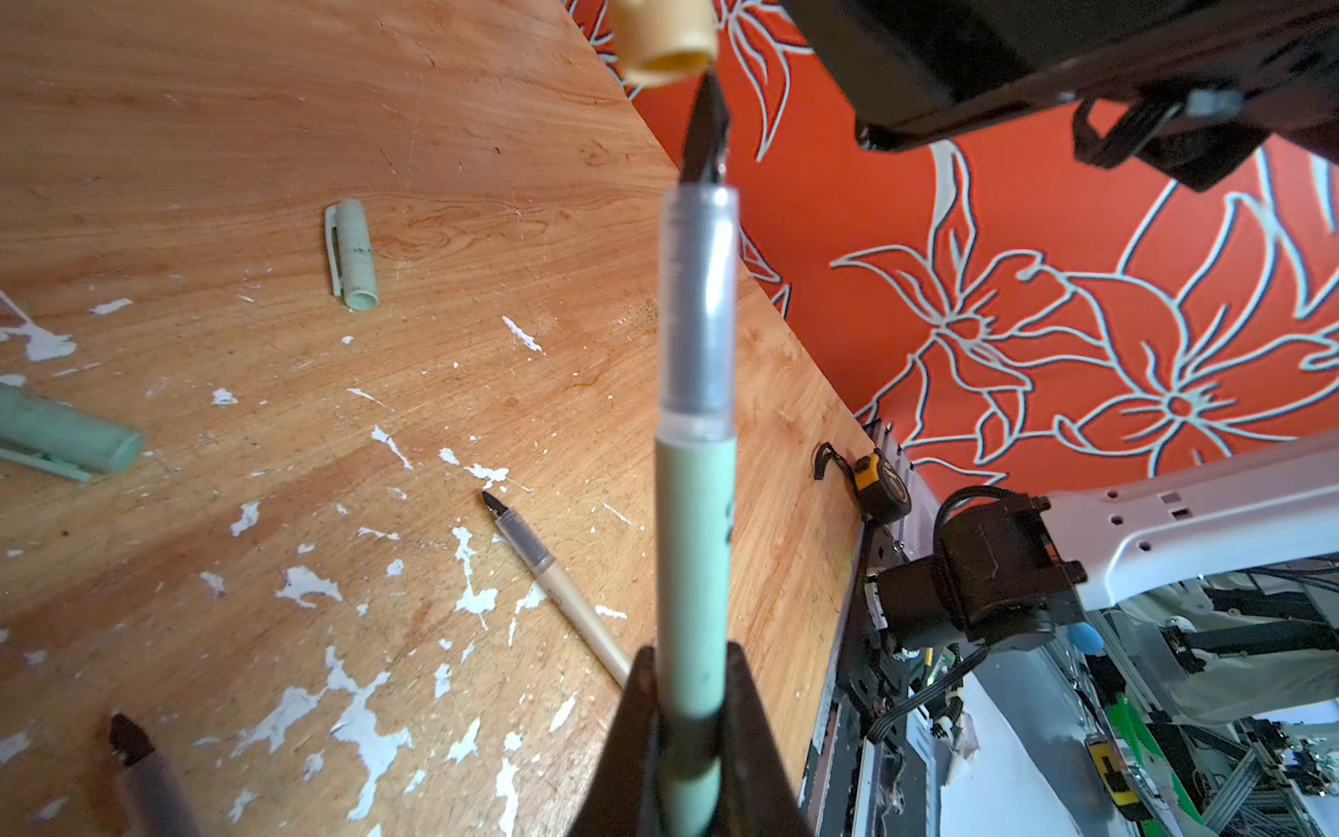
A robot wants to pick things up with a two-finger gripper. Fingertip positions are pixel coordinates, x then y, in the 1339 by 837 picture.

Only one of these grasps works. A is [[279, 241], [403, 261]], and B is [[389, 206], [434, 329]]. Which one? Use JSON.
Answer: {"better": "A", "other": "misses"}

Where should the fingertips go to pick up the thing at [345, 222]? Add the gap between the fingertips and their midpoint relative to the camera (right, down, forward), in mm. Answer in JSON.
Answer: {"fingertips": [[296, 246], [391, 265]], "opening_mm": 39, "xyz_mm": [-163, -67, 229]}

